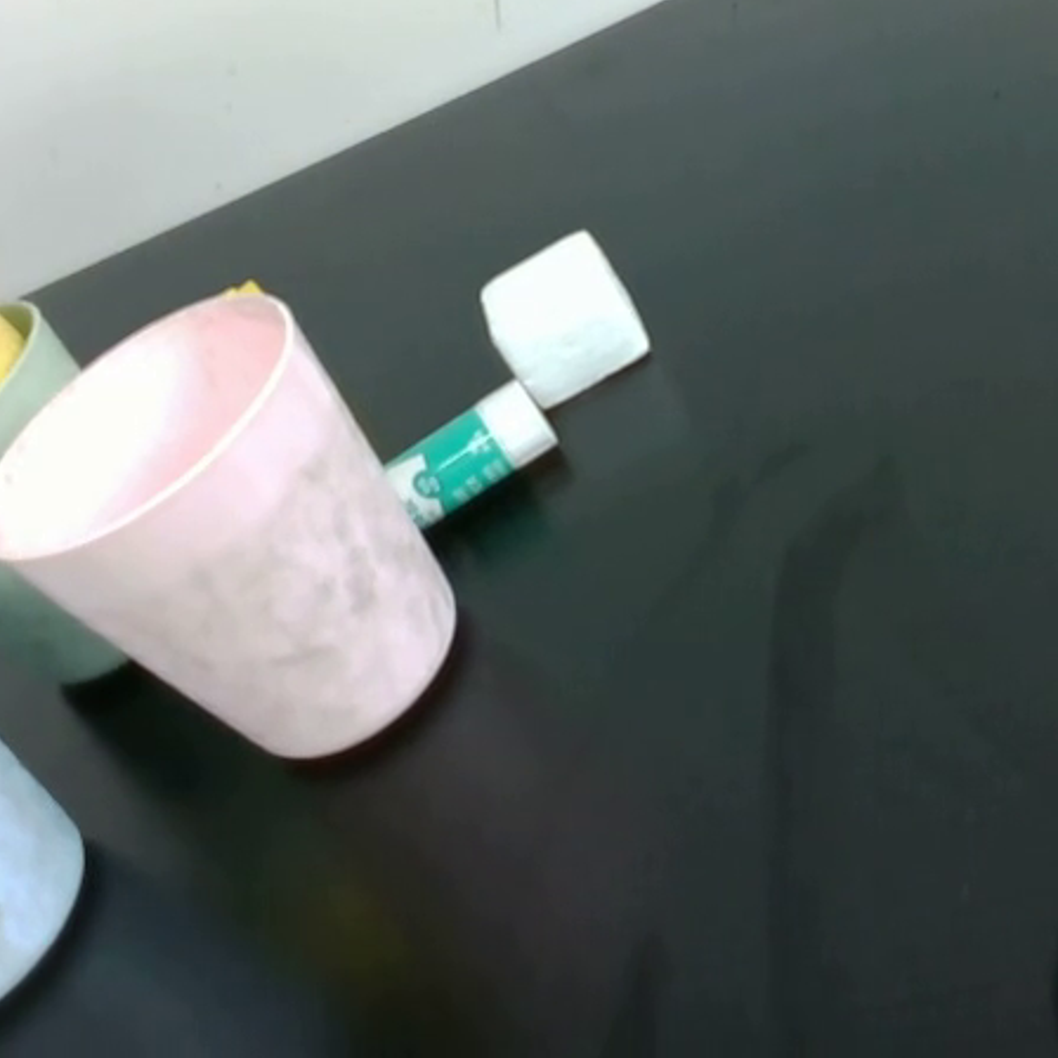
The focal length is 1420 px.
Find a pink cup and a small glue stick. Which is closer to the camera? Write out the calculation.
Pink cup: at (232, 541), depth ≈ 24.7 cm
Small glue stick: at (461, 454), depth ≈ 32.5 cm
Comparison: 24.7 < 32.5
Closer: pink cup
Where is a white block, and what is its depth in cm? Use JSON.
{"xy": [563, 315], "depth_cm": 33.8}
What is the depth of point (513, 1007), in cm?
23.0
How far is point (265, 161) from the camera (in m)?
0.599
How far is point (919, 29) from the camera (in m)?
0.386
